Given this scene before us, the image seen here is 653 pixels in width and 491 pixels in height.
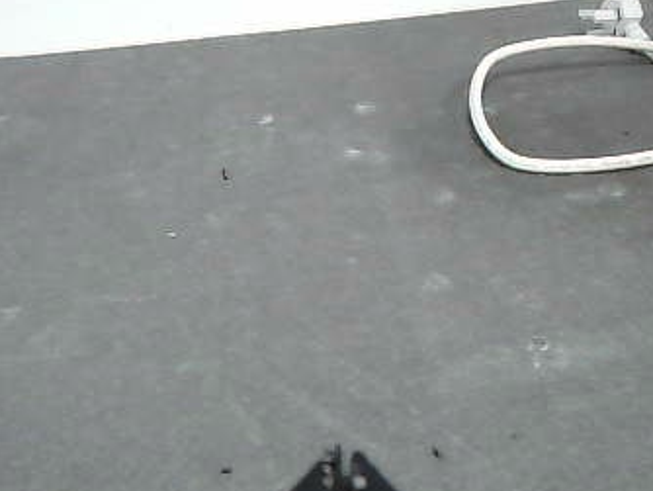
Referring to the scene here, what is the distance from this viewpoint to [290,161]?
0.523 meters

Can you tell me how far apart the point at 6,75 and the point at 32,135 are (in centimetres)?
13.9

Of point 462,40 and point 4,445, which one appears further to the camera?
point 462,40

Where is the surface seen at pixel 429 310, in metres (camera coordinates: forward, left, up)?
(0.377, -0.044, -0.028)

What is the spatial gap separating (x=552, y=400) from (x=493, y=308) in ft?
0.206

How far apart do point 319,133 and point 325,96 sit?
63mm

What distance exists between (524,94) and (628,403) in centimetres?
31.3

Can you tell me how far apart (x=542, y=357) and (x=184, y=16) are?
19.67 inches

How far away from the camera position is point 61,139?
57.8 centimetres

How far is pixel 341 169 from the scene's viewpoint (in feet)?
1.663

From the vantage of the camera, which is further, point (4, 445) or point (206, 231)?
point (206, 231)

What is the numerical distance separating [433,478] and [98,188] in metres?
0.296

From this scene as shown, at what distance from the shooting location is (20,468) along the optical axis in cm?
31.2

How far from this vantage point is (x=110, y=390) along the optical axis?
1.138 ft

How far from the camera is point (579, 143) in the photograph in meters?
0.512

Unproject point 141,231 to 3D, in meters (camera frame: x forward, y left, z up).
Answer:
(0.461, 0.095, 0.007)

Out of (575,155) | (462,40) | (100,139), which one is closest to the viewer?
(575,155)

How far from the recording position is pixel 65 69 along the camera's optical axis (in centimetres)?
70.5

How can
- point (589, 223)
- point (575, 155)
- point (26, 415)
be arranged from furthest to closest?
point (575, 155) → point (589, 223) → point (26, 415)

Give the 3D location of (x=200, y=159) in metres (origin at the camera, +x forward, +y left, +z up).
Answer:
(0.536, 0.075, 0.051)

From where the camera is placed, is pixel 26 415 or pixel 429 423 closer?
pixel 429 423

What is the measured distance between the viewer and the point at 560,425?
0.307 m

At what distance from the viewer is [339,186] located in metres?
0.489
